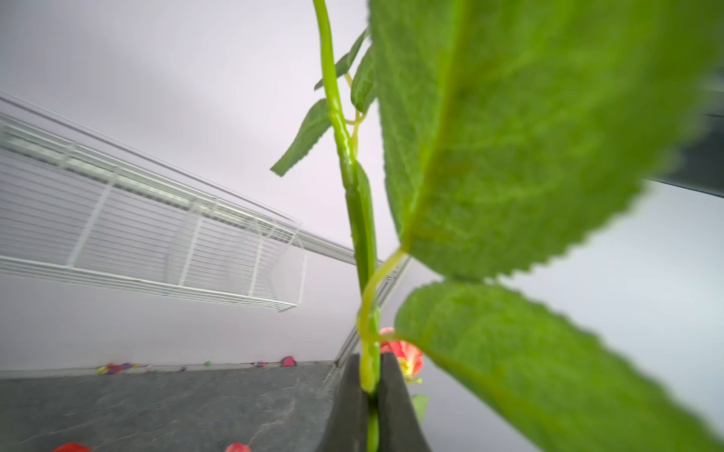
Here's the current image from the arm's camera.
**The point at column 255, row 32 is how far from the camera? Reply in plain English.**
About 43.2 cm from the camera.

**Given the point at column 401, row 390 and the point at column 225, row 103, return the one closer to the camera. Reply in plain English.**
Pretty sure it's the point at column 401, row 390.

**How far away does the point at column 144, row 41 sit from the point where this was shot? Reply in plain English.**
Estimated at 36.8 cm.

**Judge whether the point at column 286, row 66 lies more than 77 cm away from the camera. Write 1 for yes and 0 for no.**
0

**If I'm looking through this camera, how far away is the point at column 244, row 20? Reply in plain English.**
Depth: 41.8 cm.

**Work out how far the point at column 112, row 174 is from the camera's viewpoint. Reply in plain English.**
The depth is 39.6 cm.

